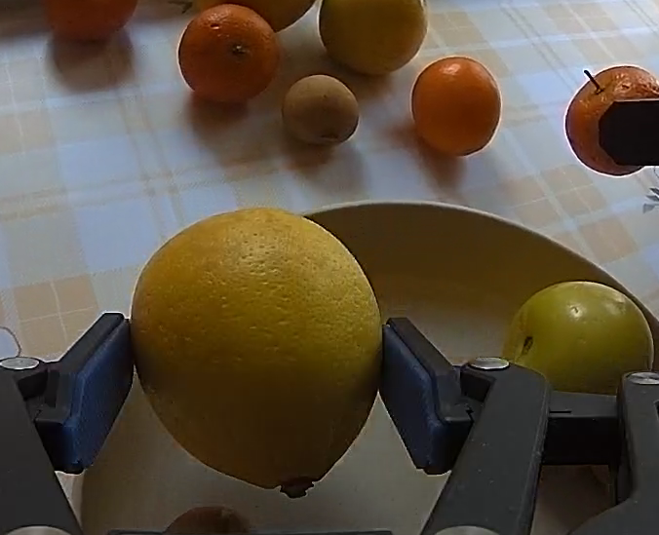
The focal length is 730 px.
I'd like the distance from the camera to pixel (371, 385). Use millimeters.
Somewhere near 137 mm.
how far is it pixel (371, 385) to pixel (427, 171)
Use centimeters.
It comes to 16.1 cm.
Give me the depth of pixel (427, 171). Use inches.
I'd estimate 11.2 in.
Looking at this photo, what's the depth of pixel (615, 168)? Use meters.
0.207 m, roughly.
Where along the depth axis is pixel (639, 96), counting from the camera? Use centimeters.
It's about 19.7 cm away.
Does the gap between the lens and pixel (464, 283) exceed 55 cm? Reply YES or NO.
NO
